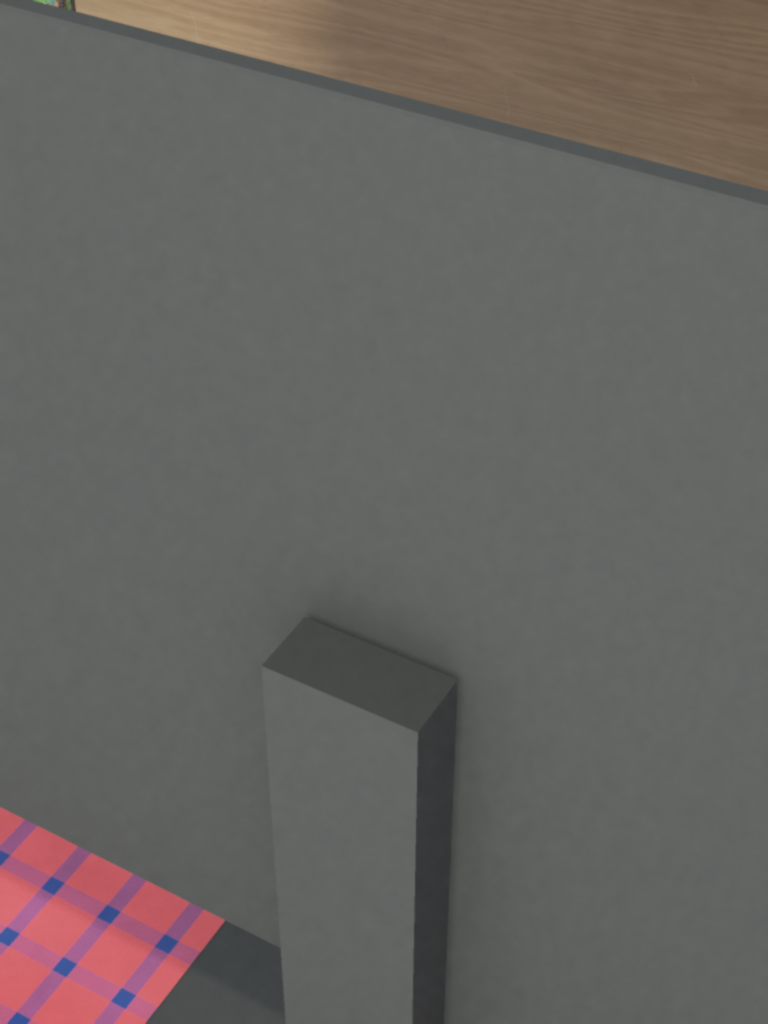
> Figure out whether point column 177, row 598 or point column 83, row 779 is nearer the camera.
point column 177, row 598
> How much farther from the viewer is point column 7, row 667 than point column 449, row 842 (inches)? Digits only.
3.5
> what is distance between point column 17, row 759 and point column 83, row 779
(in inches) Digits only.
1.4
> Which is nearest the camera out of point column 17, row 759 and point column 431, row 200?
point column 431, row 200
